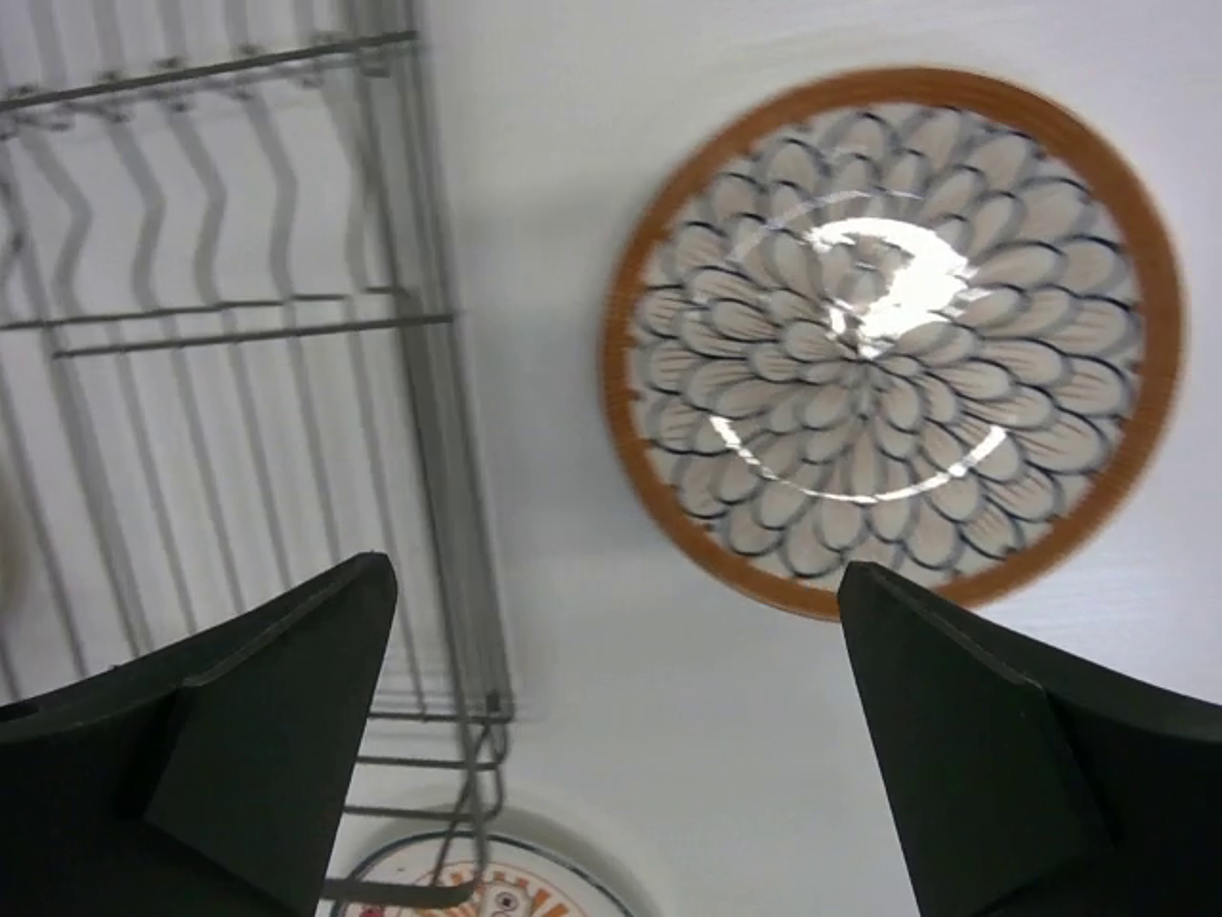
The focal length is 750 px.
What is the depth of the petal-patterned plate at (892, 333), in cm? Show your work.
Physical size ≈ 21.7 cm
Opposite edges: (601, 367), (1181, 312)
Size in the image = √((1181 - 601)² + (367 - 312)²) = 583 px
Distance from the camera = focal length · physical size / size in the image = 750 · 21.7 / 583 = 27.9 cm
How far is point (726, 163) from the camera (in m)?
0.292
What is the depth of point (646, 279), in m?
0.308
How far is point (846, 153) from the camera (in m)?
0.287
